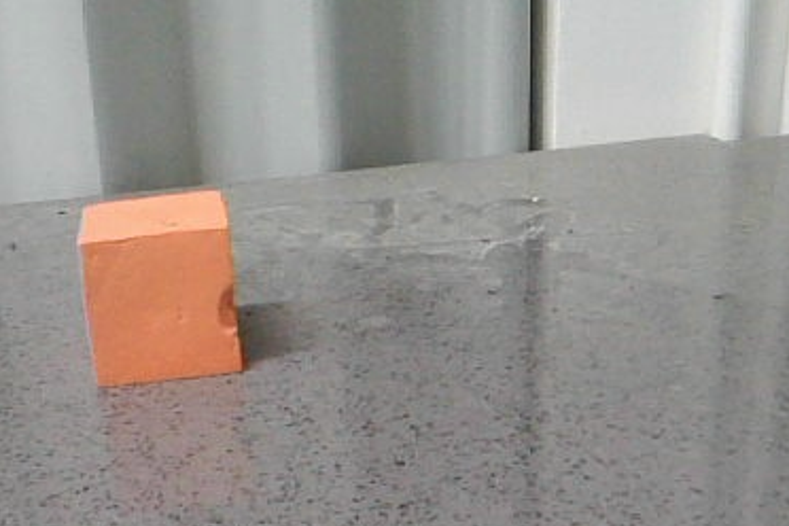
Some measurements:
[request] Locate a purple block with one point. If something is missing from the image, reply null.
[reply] null
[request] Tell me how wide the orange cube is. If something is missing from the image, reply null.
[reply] Approx. 57 mm.
